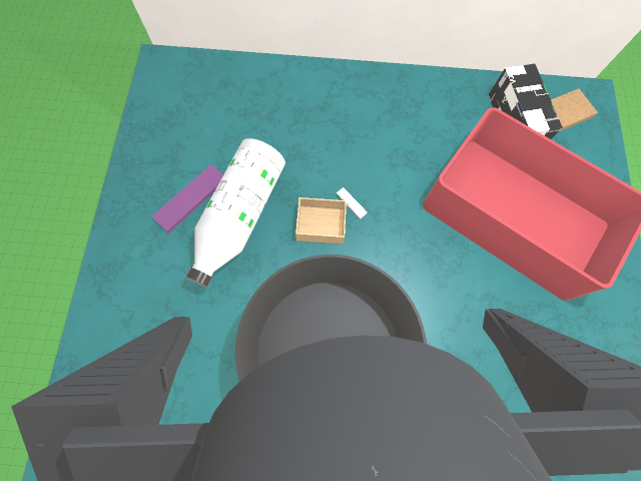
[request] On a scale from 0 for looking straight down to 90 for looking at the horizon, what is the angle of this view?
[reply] 18 deg.
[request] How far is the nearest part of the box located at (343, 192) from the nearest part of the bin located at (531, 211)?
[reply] 3.2 in.
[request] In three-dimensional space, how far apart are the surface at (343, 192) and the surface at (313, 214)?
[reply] 2.1 in.
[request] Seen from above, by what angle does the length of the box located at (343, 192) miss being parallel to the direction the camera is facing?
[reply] 43 deg.
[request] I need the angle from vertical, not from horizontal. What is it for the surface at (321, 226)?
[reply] 90 deg.
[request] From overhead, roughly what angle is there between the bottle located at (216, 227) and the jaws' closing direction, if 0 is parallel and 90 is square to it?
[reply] 66 deg.
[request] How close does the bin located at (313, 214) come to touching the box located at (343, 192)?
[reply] 0.2 in.
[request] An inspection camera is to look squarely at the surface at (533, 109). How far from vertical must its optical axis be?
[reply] 0 deg.
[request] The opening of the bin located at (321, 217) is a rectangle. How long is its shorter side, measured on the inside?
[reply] 1.9 in.
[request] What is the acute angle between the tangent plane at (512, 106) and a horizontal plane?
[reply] 90 deg.
